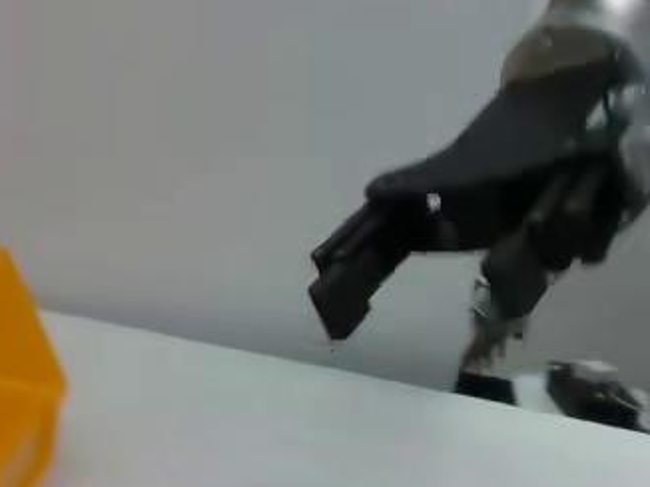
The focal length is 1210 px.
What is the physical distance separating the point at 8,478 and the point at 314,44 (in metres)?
0.389

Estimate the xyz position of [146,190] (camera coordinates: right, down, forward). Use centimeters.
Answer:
(-12.1, -3.6, 81.9)

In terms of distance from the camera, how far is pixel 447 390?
848 mm

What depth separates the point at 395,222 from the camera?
16.93 inches

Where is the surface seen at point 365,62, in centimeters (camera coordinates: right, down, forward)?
(2.6, -11.7, 79.4)

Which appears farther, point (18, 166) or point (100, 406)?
point (18, 166)

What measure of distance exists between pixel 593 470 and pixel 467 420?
8.0cm

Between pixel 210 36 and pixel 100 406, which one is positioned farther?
pixel 210 36

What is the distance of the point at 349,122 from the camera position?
80.3 cm

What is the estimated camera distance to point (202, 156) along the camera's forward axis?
0.812 meters

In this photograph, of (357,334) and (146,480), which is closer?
(146,480)

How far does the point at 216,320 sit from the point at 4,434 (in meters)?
0.343

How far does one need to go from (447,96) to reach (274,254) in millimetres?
156

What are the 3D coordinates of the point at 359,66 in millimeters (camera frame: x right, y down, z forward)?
(23, -115, 795)

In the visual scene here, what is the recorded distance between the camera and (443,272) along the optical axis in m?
0.827

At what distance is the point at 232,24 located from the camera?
79.2 cm

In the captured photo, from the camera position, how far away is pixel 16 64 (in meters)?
0.800

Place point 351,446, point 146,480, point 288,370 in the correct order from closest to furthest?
point 146,480, point 351,446, point 288,370

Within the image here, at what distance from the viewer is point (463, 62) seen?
792 mm

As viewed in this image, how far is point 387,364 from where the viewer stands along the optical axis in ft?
2.762

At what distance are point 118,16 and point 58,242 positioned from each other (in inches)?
6.29

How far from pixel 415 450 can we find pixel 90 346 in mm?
214

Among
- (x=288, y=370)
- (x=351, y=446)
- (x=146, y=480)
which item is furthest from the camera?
(x=288, y=370)
